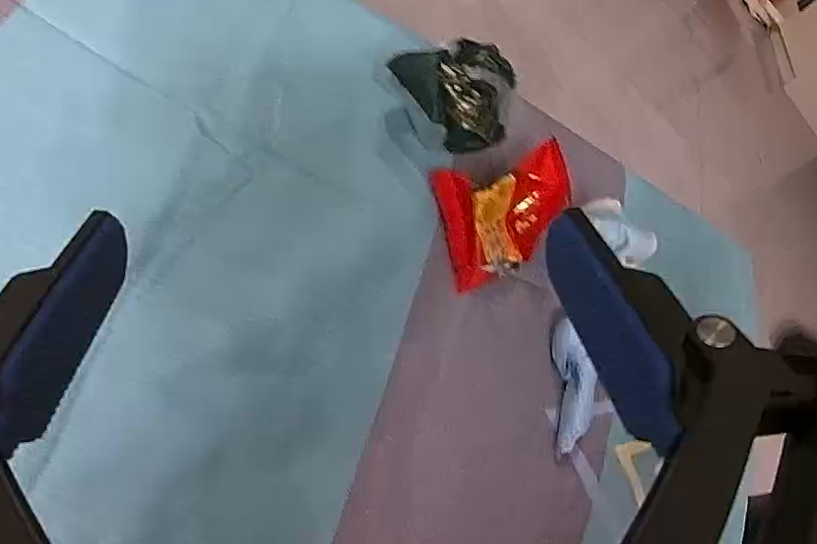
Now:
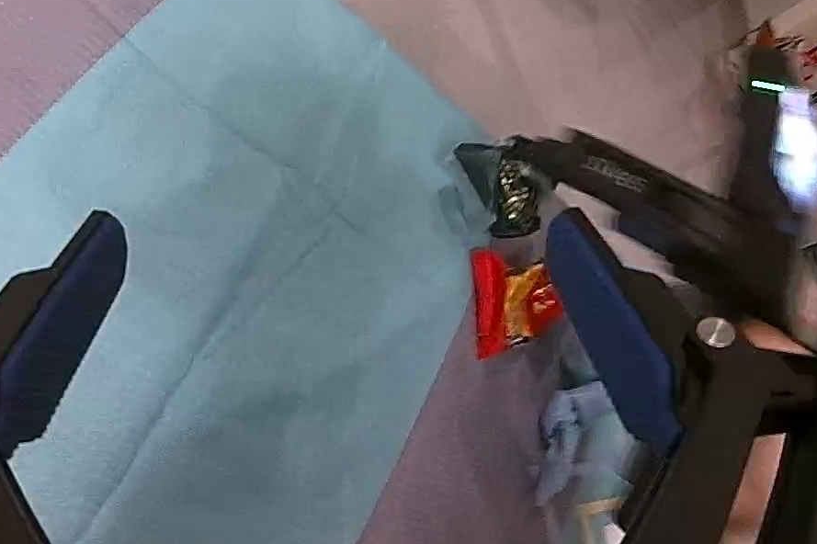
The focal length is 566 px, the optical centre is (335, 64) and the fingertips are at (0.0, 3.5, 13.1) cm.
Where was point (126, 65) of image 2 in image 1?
[22, 30]
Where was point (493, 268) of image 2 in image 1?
[458, 189]
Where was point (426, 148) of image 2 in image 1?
[362, 69]
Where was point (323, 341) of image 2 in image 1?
[264, 287]
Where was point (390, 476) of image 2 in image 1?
[368, 433]
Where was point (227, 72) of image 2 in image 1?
[128, 21]
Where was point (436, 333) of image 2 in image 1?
[402, 267]
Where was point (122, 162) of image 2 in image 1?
[24, 124]
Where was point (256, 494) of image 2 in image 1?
[214, 463]
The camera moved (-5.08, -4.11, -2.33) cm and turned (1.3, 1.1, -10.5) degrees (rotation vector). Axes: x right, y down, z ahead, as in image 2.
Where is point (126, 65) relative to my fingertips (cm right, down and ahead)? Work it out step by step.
Match in image 1: (22, 30)
Lens distortion: too large to triangulate
Estimated depth ≈ 27.8 cm
Right of the camera ≈ -10.8 cm
Down from the camera ≈ 0.0 cm
Offset = (right, down, depth) − fingertips = (-10.8, 0.0, 27.8) − (0.0, 3.5, 13.1) = (-10.8, -3.5, 14.7) cm
Is that point where the fingertips would close? no
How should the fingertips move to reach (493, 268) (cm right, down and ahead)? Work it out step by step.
Match in image 1: (458, 189)
Lens distortion: too large to triangulate
Estimated depth ≈ 33.4 cm
Right of the camera ≈ 10.1 cm
Down from the camera ≈ 13.0 cm
Offset = (right, down, depth) − fingertips = (10.1, 13.0, 33.4) − (0.0, 3.5, 13.1) = (10.1, 9.5, 20.3) cm
Is that point where the fingertips would close? no
